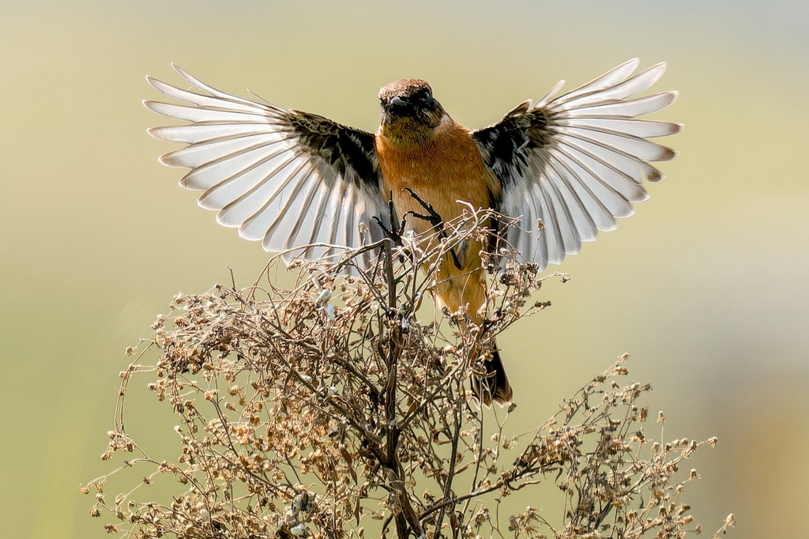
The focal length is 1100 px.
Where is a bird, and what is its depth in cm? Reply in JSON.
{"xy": [423, 167], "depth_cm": 39.7}
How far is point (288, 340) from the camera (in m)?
0.264
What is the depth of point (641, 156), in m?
0.397
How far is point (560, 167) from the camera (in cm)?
41.5
